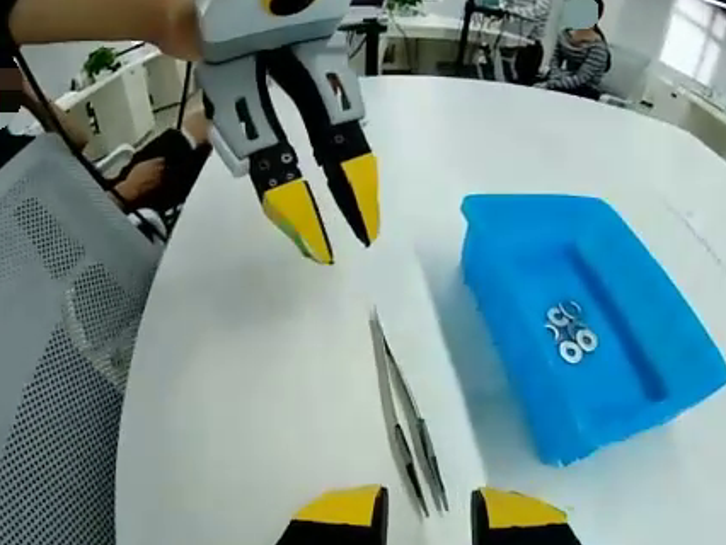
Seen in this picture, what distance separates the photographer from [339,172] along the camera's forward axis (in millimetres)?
188

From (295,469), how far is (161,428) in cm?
8.7

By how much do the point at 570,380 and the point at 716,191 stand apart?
60.7 centimetres

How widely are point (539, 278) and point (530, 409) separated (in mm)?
113

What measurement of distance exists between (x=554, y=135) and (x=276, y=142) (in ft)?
1.48

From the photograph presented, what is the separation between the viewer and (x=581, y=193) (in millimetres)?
335

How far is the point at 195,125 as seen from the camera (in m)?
0.91

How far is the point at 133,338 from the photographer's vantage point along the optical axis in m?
0.25

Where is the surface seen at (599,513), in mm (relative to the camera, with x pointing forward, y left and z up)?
(121, -115, -120)

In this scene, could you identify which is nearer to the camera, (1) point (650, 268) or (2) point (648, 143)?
(1) point (650, 268)

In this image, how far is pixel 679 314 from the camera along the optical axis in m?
0.15

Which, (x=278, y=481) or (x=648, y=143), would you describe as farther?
(x=648, y=143)

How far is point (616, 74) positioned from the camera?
61.62 inches

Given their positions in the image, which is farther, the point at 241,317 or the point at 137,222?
the point at 137,222

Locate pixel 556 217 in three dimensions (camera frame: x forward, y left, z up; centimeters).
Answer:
(23.5, -13.9, 4.5)

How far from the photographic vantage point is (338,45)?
182 mm

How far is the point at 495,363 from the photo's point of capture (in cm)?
19.3
